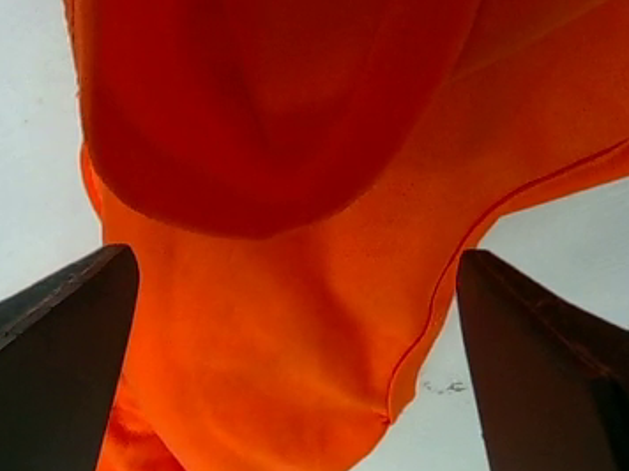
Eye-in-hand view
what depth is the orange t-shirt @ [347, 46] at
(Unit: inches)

5.7in

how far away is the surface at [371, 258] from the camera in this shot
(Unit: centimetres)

20.4cm

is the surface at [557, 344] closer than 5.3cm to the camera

no

